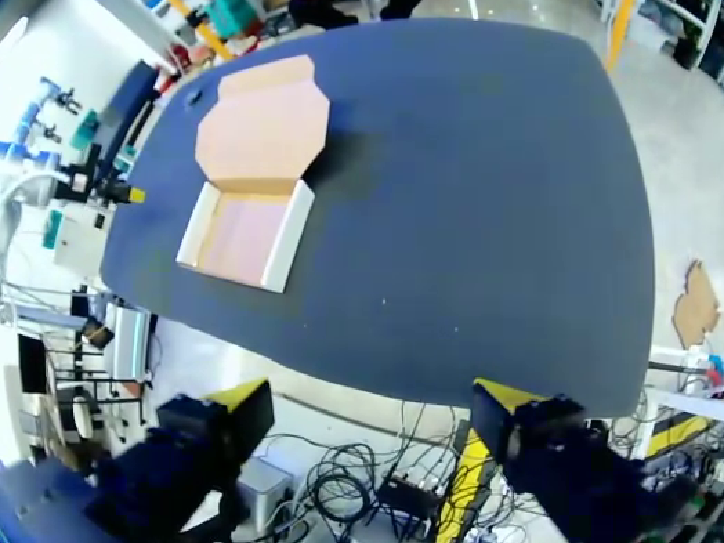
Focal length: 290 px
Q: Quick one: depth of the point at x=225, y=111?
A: 37.1 cm
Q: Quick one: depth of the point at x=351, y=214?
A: 36.2 cm
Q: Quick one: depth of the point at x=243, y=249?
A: 40.2 cm
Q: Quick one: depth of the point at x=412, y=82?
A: 39.0 cm
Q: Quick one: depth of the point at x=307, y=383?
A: 110.9 cm
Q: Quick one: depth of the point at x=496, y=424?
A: 7.8 cm
